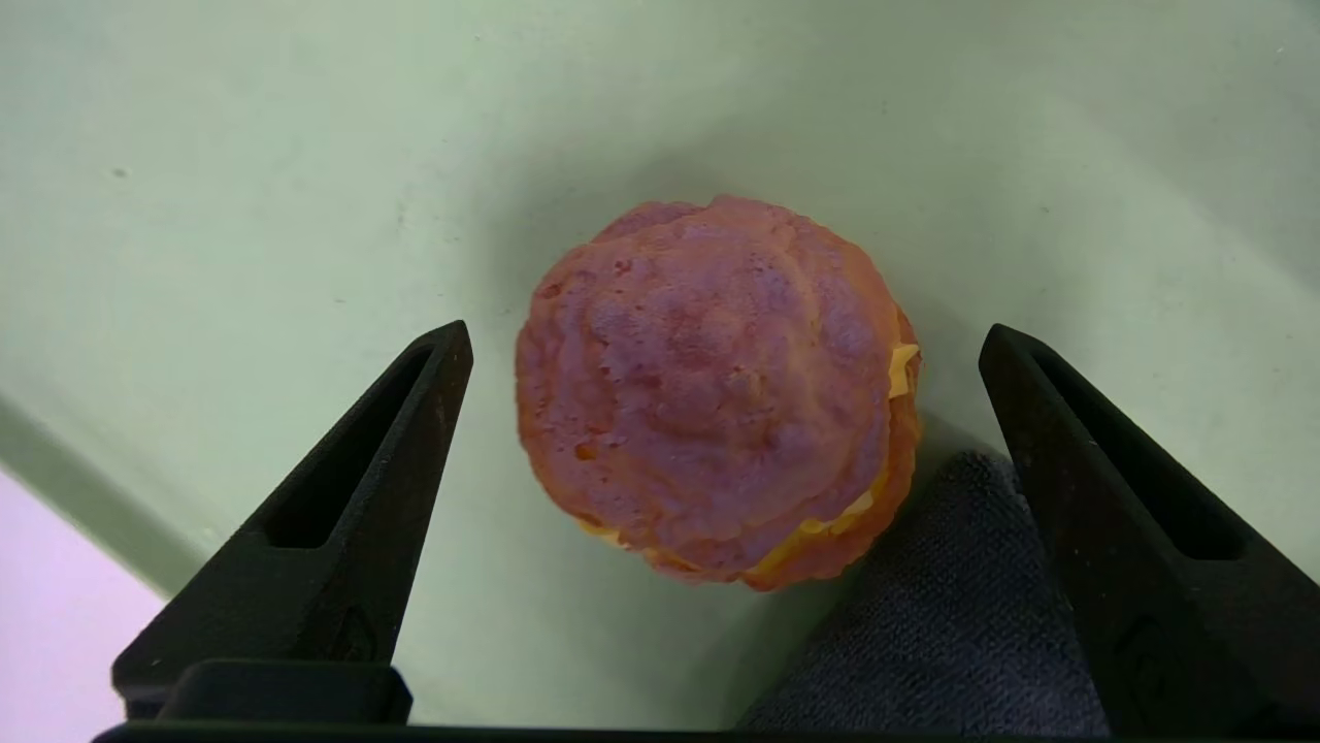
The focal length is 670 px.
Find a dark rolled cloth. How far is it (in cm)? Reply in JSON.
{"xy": [927, 620], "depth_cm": 12.4}
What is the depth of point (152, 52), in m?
0.16
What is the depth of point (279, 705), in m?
0.06
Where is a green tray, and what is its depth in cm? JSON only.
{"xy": [257, 156], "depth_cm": 16.4}
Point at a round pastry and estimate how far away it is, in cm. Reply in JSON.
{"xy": [713, 392], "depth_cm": 9.5}
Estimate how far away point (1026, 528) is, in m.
0.12
